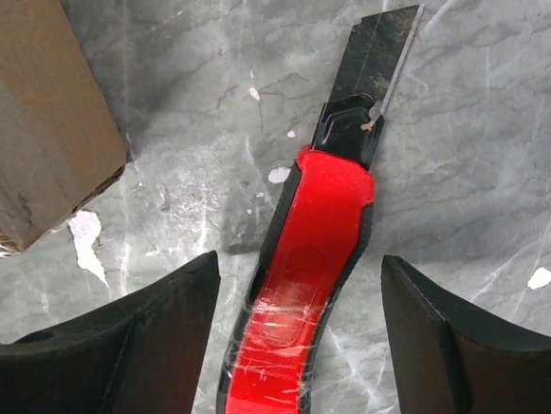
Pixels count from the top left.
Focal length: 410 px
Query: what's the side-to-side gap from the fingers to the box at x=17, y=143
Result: Left: 0.063 m.
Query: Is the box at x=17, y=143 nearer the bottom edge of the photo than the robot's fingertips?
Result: No.
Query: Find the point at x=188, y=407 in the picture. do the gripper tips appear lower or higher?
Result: Higher.
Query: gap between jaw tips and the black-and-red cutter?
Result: Approx. 0.021 m.
